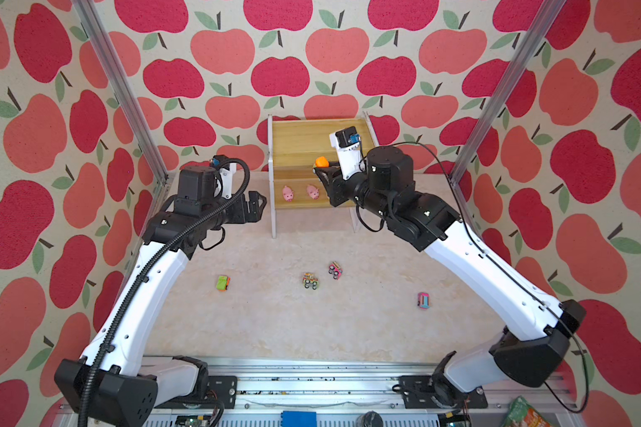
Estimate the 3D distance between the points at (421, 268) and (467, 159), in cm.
50.4
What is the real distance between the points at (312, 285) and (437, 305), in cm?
36.9
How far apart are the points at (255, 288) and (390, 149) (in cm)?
62.1
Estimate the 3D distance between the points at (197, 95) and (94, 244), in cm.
55.1
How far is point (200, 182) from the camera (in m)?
0.536
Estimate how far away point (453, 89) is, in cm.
99.8
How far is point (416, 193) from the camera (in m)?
0.527
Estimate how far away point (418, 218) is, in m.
0.467
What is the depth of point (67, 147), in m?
0.743
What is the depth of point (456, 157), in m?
1.204
